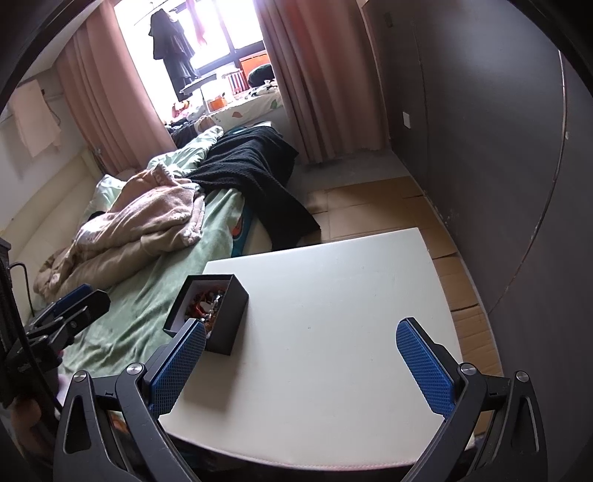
**Question:** closer one? point (192, 392) / point (461, 401)
**Answer:** Point (461, 401)

**Question:** need distance point (488, 263) to point (461, 401)
**Answer:** 31.0 in

**Question:** Would you say point (488, 263) is behind point (274, 71), depth-wise, from the camera's view? (yes/no)
**Answer:** No

**Question:** Work out how far point (140, 220) is from the camera's viewpoint.
**Answer:** 21.7 in

**Question:** Please verify whether the lens is less than 30 in from point (170, 303). (yes/no)
**Answer:** Yes

**Question:** is point (406, 221) further away than 20 in from cam
(yes/no)
**Answer:** Yes

**Question:** What's the length of the vector from point (192, 392) to point (406, 221)?
**Answer:** 42.2 in

